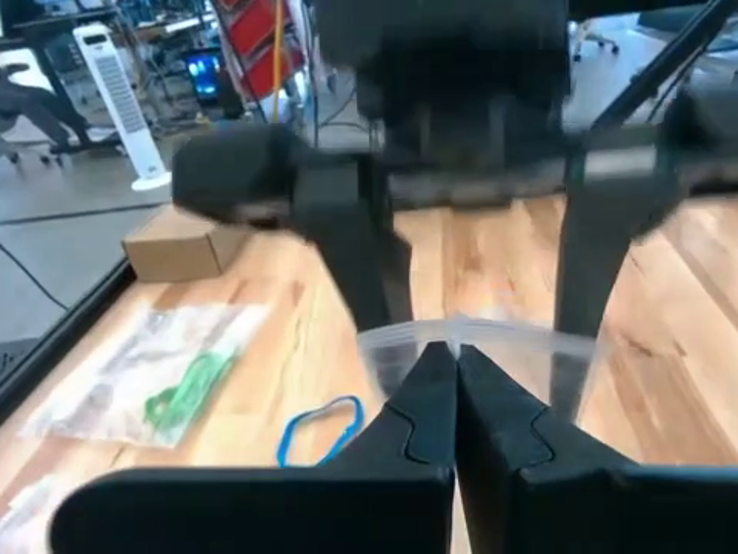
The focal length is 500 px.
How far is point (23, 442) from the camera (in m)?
0.38
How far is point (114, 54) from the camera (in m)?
2.81
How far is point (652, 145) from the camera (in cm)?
14.0
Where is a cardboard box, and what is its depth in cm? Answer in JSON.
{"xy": [182, 248], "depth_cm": 54.1}
